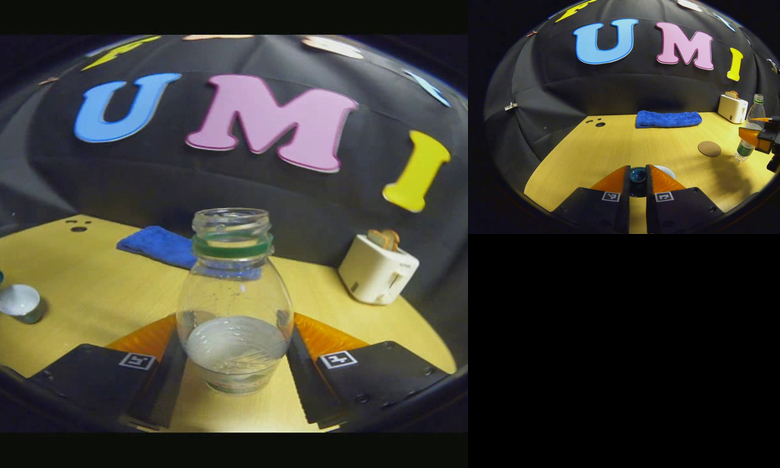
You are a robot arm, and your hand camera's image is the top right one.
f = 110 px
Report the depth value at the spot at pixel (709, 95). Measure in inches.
18.0 inches
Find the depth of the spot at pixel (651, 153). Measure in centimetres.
30.2 centimetres
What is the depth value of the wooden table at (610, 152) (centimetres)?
32.6 centimetres
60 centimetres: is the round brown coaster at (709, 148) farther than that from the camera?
No
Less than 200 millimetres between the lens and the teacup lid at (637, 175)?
Yes
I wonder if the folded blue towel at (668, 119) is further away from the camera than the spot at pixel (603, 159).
Yes
